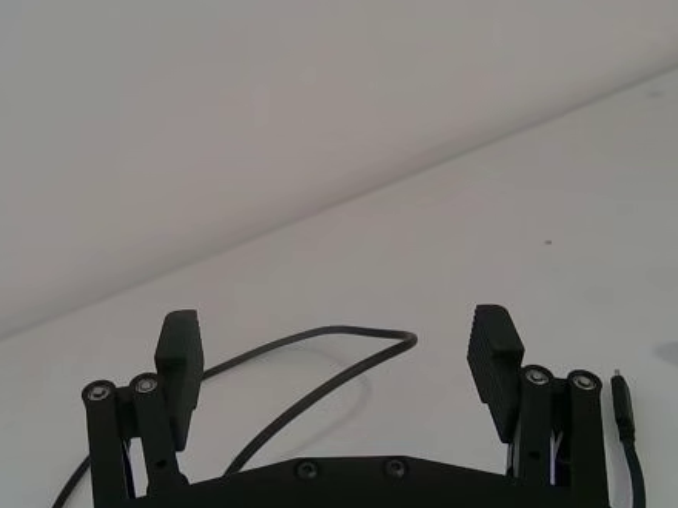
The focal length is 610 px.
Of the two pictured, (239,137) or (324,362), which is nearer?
(324,362)

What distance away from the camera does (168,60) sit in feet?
1.51

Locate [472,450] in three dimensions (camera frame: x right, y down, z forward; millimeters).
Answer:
(66, 98, 299)

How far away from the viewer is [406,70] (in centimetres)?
55.7

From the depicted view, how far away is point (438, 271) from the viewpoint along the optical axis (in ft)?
1.48

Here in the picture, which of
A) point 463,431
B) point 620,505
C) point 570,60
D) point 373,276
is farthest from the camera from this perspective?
point 570,60

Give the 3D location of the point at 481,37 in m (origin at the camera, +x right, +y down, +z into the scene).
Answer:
(0.131, -0.199, 0.578)

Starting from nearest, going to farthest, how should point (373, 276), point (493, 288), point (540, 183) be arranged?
point (493, 288) → point (373, 276) → point (540, 183)

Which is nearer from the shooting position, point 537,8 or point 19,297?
point 19,297

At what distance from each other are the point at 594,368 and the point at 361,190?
1.028 ft

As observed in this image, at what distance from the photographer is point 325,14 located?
50.0cm

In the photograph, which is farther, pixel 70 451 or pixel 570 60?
pixel 570 60

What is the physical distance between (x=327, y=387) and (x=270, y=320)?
0.10 m

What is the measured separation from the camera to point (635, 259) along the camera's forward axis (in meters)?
0.41

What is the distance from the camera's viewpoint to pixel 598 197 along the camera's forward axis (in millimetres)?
492

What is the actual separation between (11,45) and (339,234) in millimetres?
283

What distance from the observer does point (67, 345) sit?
472 mm

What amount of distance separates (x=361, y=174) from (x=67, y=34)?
0.907ft

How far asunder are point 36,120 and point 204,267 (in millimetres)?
178

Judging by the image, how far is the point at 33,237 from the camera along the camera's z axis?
1.546 feet

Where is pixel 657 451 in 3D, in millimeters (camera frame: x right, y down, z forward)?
(145, 90, 275)

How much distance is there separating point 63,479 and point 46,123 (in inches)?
9.93

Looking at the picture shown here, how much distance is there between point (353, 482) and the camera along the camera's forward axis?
10.6 centimetres
